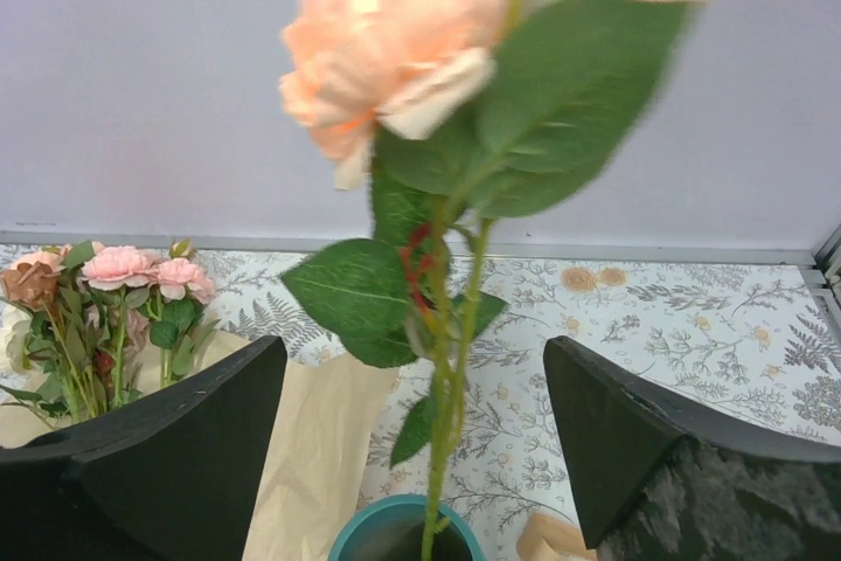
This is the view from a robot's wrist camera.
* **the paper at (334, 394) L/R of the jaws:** left
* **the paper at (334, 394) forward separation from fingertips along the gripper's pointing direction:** 9.9 cm
